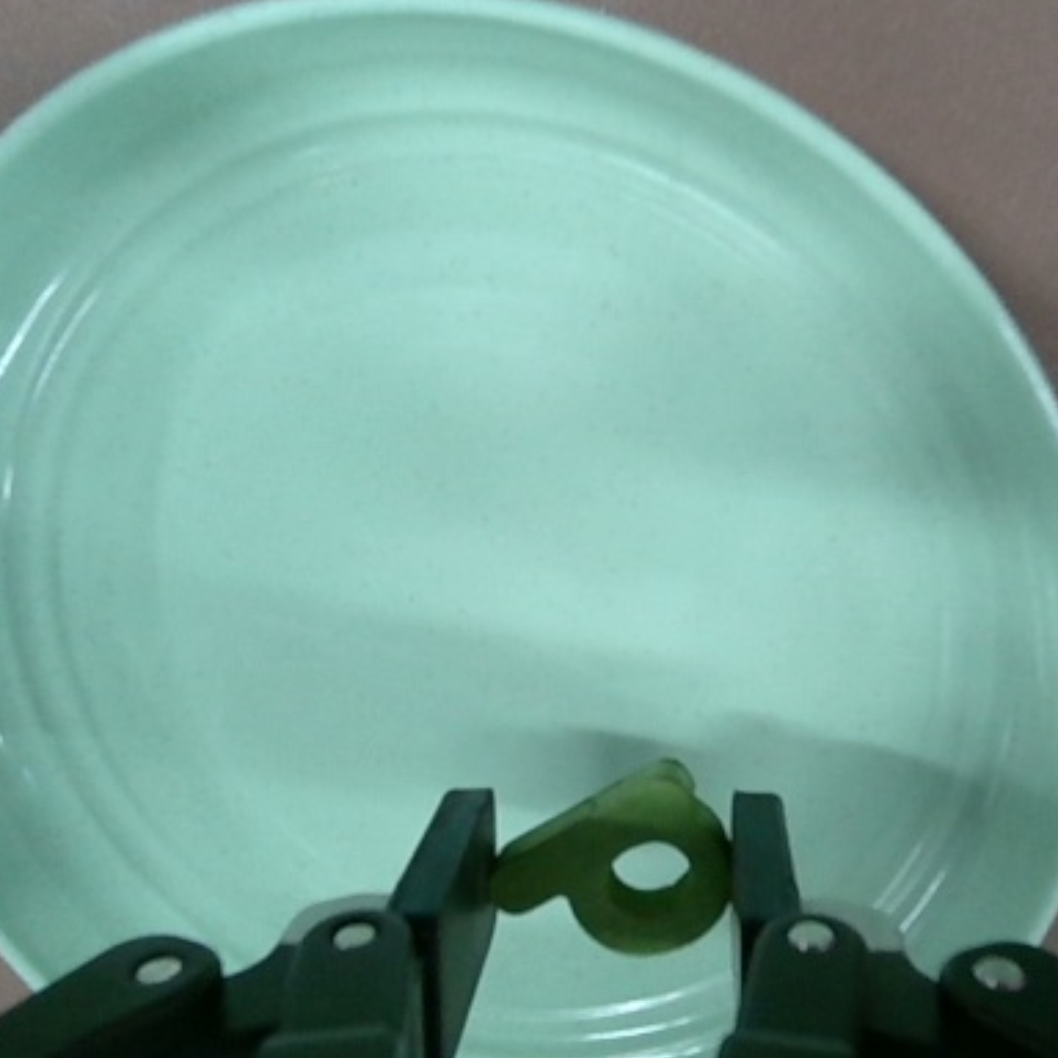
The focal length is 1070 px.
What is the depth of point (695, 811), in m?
0.155
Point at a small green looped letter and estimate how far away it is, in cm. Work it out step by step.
Location: (613, 855)
Opposite edges: (574, 804), (660, 955)
Size in the image = sqrt((660 - 574)^2 + (955 - 804)^2) = 174 px
Actual size: about 2.6 cm
Distance from the camera = focal length * actual size / size in the image = 1070 * 2.6 / 174 = 16.0 cm
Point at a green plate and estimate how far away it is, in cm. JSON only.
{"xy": [199, 365], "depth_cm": 17.6}
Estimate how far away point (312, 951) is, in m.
0.115
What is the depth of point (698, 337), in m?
0.165
